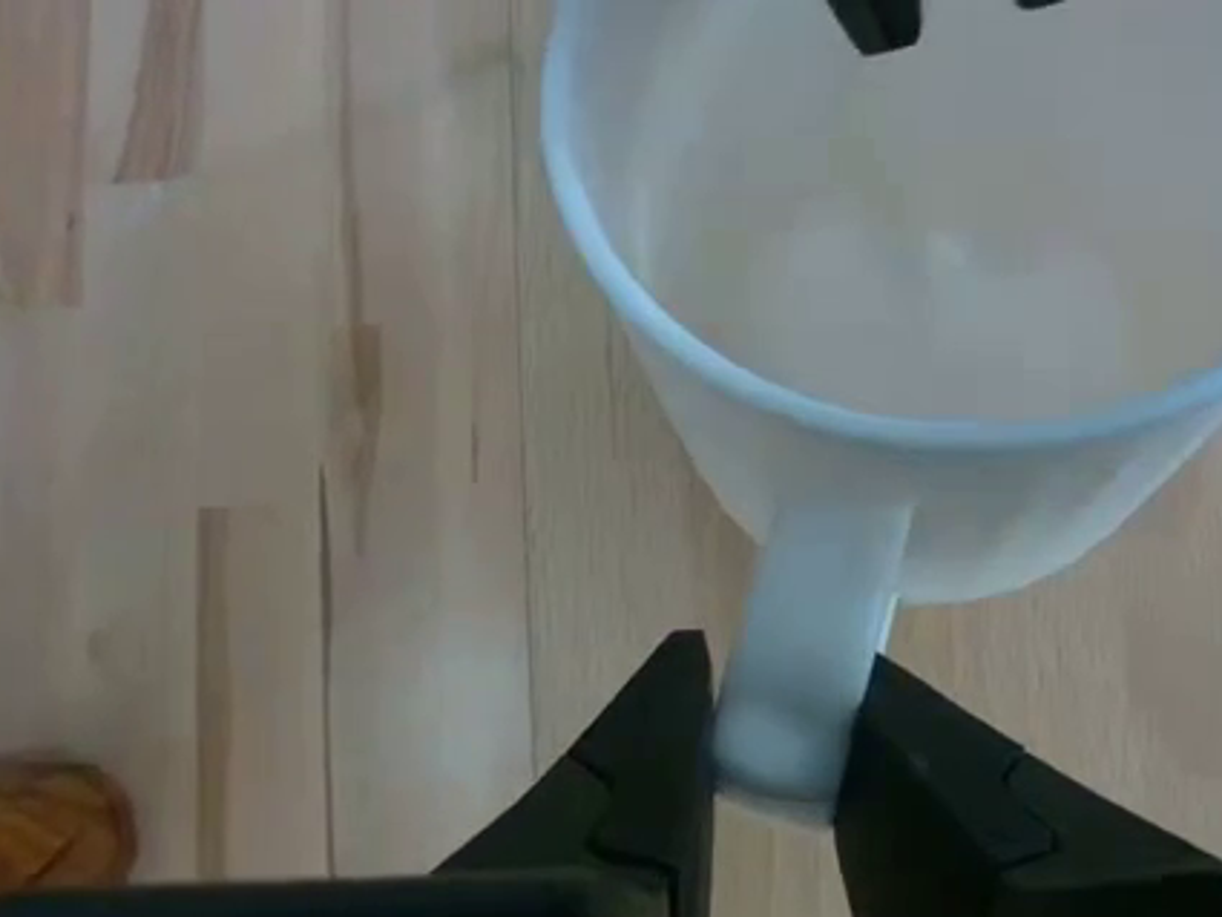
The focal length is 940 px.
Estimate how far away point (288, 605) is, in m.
0.33
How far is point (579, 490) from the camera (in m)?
0.34
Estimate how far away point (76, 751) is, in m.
0.32
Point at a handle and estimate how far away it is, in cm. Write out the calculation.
Pixel: (820, 605)
Edge pixels: (761, 800), (851, 506)
Span in pixels = √((851 - 761)² + (800 - 506)²) = 307 px
True span ≈ 2.9 cm
Distance = focal length × true span / span in pixels = 940 × 2.9 / 307 = 8.9 cm
